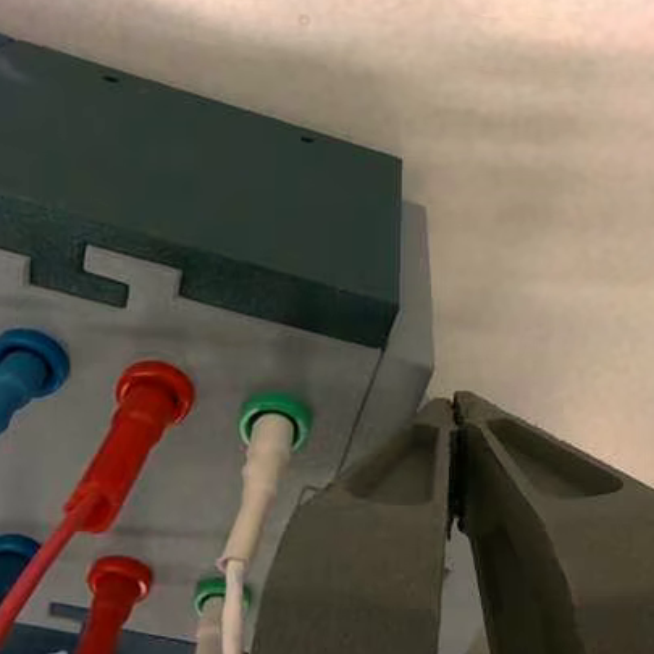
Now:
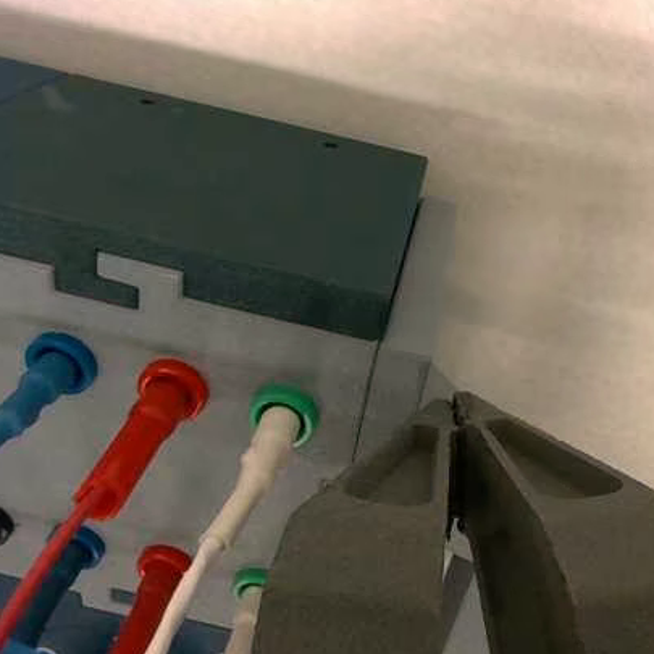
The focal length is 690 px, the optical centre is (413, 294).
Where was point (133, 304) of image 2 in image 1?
moved
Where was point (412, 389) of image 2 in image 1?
moved
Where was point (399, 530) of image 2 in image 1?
on the gripper
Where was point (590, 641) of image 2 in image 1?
on the gripper
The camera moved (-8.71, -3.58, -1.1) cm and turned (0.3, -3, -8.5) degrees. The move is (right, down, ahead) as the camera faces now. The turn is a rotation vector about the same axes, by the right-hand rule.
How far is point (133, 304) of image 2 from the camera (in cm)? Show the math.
Same point in image 1: it moved, so can't triangulate
Depth by eye ≈ 12.6 cm
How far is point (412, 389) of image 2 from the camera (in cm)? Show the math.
Same point in image 1: it moved, so can't triangulate
Depth by eye ≈ 13.1 cm
